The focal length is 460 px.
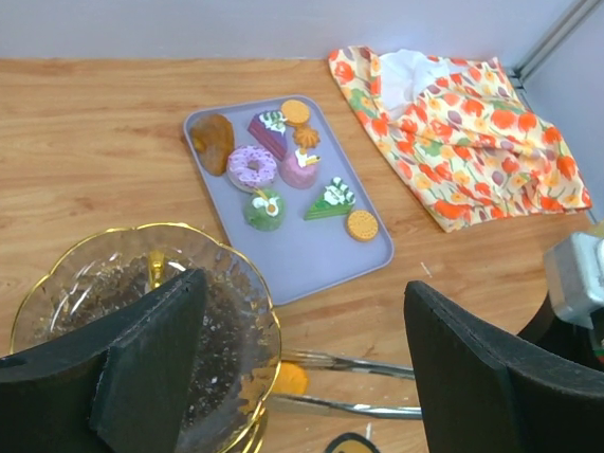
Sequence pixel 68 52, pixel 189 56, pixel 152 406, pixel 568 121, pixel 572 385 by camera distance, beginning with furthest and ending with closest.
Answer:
pixel 568 121 > pixel 189 56 > pixel 68 52 > pixel 152 406 > pixel 572 385

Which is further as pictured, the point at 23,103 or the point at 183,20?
the point at 183,20

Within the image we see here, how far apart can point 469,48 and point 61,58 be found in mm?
718

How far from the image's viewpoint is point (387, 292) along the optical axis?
62.6 cm

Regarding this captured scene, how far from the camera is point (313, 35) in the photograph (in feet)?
2.45

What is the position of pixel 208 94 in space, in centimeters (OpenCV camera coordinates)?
(-14.1, -19.9, 69.2)

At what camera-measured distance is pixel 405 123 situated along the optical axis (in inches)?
30.19

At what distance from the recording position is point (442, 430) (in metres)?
0.10

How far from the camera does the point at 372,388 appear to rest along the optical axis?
1.830 ft

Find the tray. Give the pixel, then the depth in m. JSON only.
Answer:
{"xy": [315, 256], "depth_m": 0.617}

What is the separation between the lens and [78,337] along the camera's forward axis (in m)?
0.09

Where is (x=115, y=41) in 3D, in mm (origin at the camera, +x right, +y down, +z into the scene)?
(-265, -263, 649)

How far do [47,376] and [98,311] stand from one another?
0.782ft

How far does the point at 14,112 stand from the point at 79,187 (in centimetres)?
13.9

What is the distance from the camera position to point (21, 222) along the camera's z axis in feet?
1.74

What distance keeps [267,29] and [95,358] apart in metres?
0.71

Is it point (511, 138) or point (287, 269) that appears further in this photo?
point (511, 138)

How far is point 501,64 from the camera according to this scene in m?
0.96
